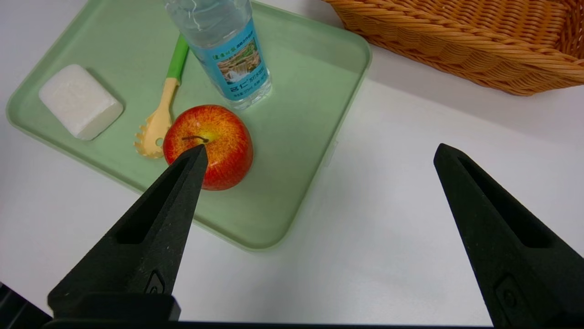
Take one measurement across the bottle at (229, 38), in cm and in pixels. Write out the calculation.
True span ≈ 5.6 cm
Endpoints: (198, 58), (253, 23)
Span in the image = √((253 − 198)² + (58 − 23)²) = 65 px
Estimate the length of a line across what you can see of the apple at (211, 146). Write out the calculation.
True span ≈ 7.8 cm
Endpoints: (175, 120), (247, 172)
Span in the image = √((247 − 175)² + (172 − 120)²) = 89 px
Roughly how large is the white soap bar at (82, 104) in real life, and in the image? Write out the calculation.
True span ≈ 8.6 cm
Endpoints: (55, 74), (105, 128)
Span in the image = √((105 − 55)² + (128 − 74)²) = 74 px
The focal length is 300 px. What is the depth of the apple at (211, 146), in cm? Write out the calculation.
Distance = focal length × true span / span in the image = 300 × 7.8 / 89 = 26.3 cm
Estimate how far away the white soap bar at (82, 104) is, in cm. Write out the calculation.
Distance = focal length × true span / span in the image = 300 × 8.6 / 74 = 34.9 cm
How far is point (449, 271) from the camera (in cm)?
26.9
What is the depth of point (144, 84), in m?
0.359
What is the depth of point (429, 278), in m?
0.269
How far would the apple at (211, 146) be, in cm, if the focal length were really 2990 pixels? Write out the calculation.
Distance = focal length × true span / span in the image = 2990 × 7.8 / 89 = 262.0 cm
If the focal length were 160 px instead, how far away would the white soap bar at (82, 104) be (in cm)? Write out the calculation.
Distance = focal length × true span / span in the image = 160 × 8.6 / 74 = 18.6 cm
